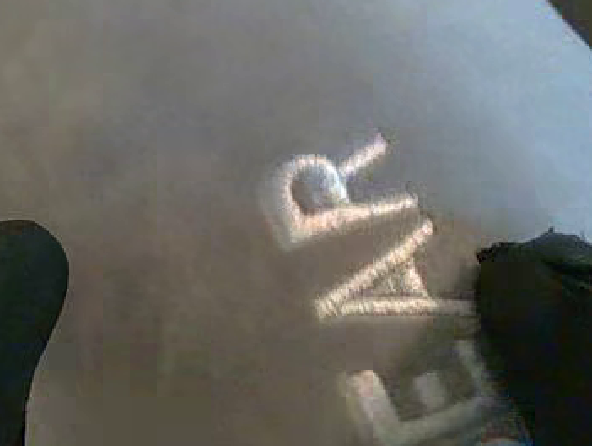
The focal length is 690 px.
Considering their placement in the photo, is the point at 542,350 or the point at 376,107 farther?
the point at 376,107

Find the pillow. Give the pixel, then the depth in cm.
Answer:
(176, 38), 13.4 cm

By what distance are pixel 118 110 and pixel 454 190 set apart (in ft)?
0.21

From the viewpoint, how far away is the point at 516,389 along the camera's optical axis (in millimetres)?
97

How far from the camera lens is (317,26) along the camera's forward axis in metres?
0.13

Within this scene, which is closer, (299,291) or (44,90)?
(299,291)

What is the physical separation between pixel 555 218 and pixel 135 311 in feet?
0.23

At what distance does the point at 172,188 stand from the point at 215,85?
21mm

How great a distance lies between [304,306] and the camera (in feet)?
0.35

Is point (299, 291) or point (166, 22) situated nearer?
point (299, 291)

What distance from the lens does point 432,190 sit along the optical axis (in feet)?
0.37

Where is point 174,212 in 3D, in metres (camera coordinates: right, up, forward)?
(-0.021, 0.002, 0.120)

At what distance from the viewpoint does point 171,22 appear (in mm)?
136

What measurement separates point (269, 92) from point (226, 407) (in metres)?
0.06

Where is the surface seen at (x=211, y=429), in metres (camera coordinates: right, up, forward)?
(-0.013, -0.031, 0.103)

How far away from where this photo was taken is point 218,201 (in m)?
0.12

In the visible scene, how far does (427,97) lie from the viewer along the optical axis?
0.410ft

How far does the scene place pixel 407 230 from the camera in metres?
0.11
